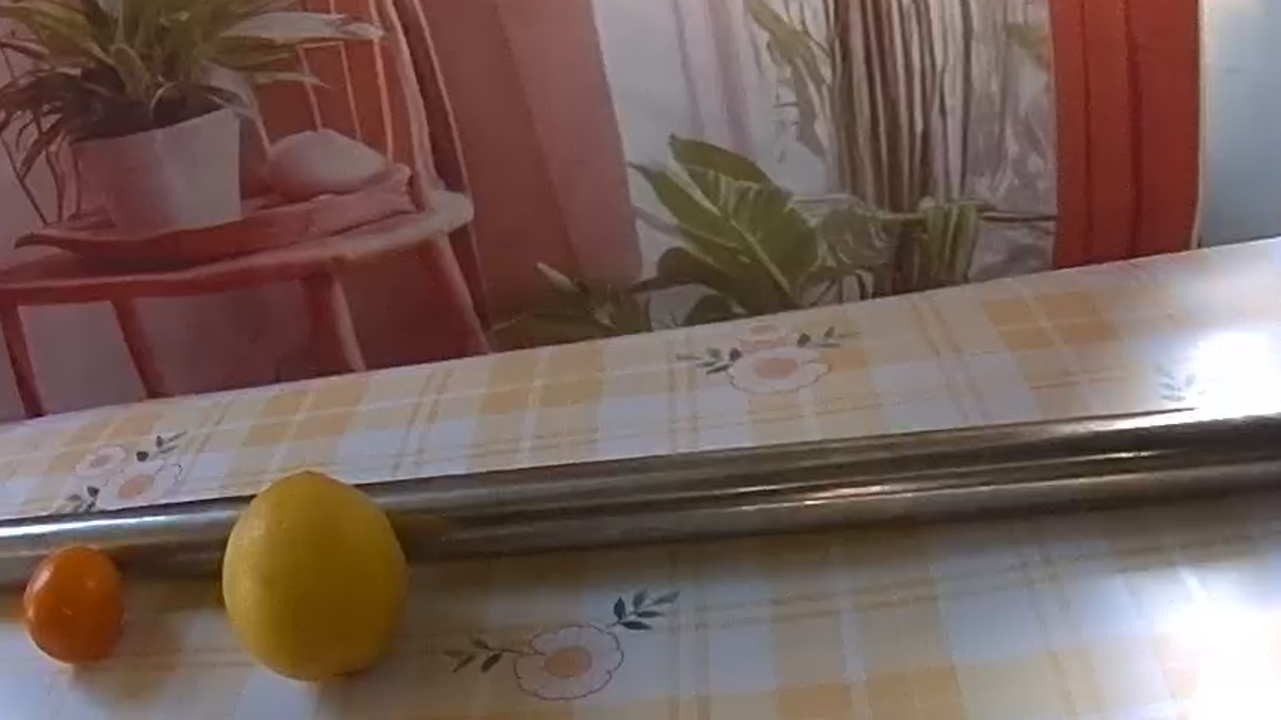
Does a 110 millimetres opening suffice to grasp the lemon seen at column 316, row 573 across its width? Yes or no?
yes
The lemon seen at column 316, row 573 — depth? (in millimeters) Roughly is fine. Spell it out.
three hundred six millimetres
Which is more close to camera, the long telescopic metal pole seen at column 1101, row 458 or the small orange seen at column 76, row 586?
the long telescopic metal pole
